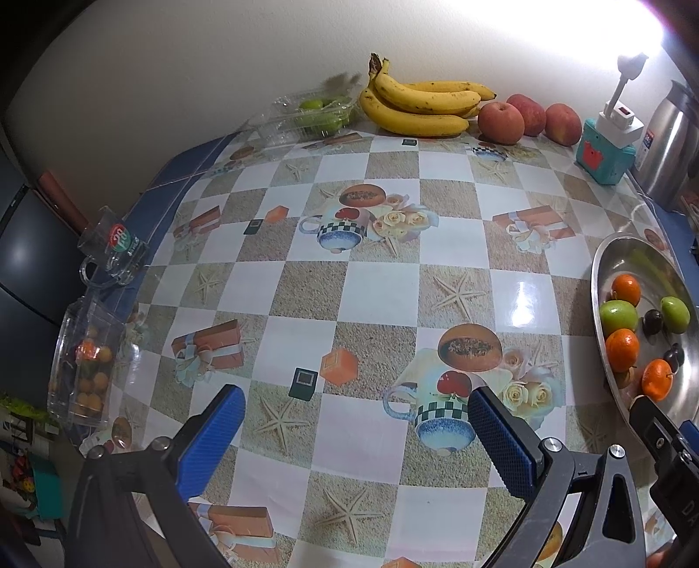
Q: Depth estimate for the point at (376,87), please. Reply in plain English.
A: Around 0.311 metres.
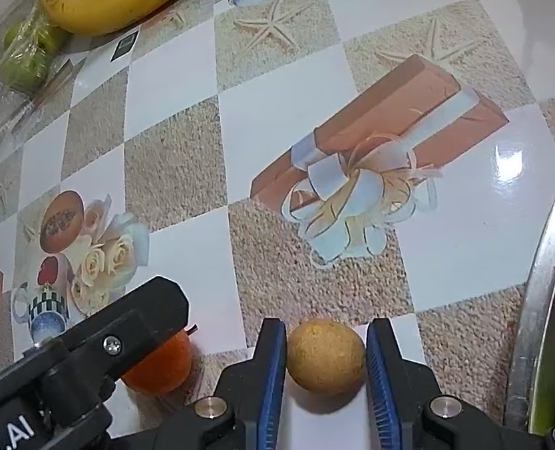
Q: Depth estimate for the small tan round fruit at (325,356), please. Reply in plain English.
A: Around 0.118 metres.
